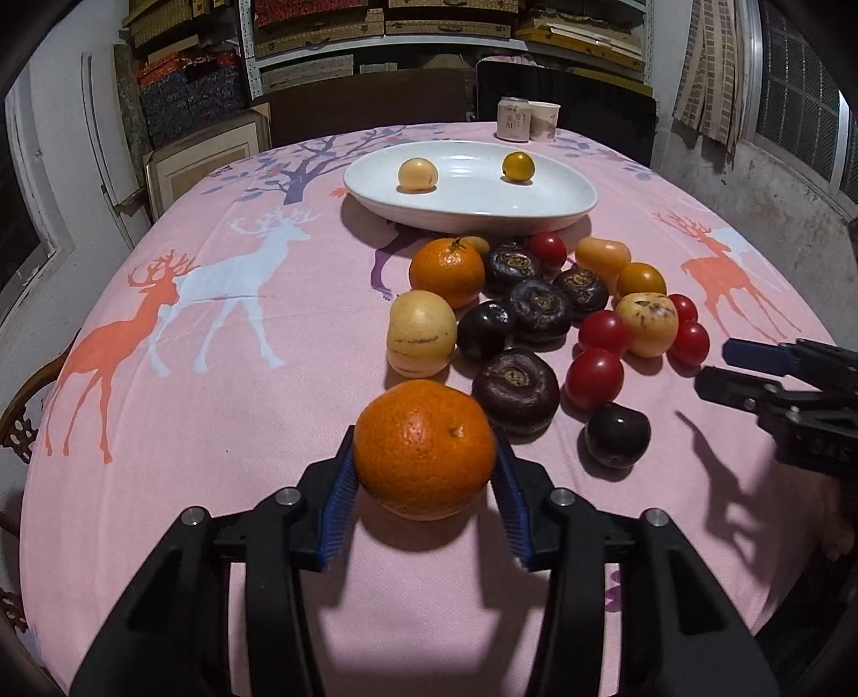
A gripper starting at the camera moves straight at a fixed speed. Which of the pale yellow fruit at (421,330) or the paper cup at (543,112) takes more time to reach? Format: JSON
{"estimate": "the paper cup"}
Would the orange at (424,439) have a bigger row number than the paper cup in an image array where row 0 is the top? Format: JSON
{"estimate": "yes"}
